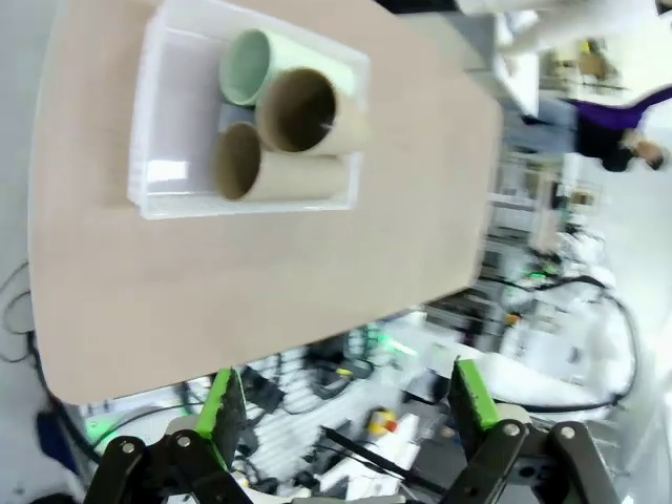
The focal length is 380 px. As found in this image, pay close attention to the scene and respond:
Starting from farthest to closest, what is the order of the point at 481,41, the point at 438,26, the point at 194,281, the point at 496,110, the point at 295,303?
the point at 481,41 → the point at 438,26 → the point at 496,110 → the point at 295,303 → the point at 194,281

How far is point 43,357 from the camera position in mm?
296

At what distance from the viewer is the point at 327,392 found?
926 millimetres

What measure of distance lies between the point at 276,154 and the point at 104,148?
0.576 feet

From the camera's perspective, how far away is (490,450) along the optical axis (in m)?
0.09

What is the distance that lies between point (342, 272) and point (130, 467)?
0.56m

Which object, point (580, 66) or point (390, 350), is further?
point (580, 66)

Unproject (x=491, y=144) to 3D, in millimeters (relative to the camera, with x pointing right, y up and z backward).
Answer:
(471, 341, -1046)

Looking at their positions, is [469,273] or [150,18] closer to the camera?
[150,18]

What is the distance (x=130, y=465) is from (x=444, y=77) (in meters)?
0.87

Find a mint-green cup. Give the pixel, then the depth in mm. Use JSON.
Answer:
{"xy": [252, 65], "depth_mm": 384}

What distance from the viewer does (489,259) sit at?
108.42 inches

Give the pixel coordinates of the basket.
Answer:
(158, 125)

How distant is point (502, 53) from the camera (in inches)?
38.63

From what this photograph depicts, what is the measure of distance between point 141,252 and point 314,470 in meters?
0.87

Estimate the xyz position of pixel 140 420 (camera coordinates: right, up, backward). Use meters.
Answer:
(-0.315, -0.263, -0.520)

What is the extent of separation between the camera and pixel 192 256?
421 millimetres

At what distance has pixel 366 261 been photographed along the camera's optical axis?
687 mm

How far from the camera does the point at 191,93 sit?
371mm
